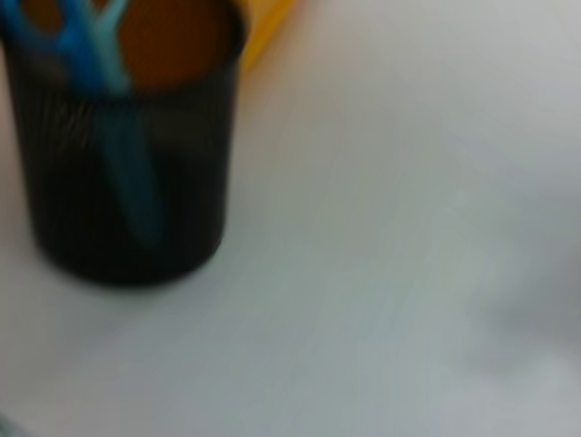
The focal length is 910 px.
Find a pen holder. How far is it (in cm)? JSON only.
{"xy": [182, 33], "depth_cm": 33.9}
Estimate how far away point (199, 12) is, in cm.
32.9
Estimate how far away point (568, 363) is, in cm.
34.4
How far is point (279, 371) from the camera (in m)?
0.331
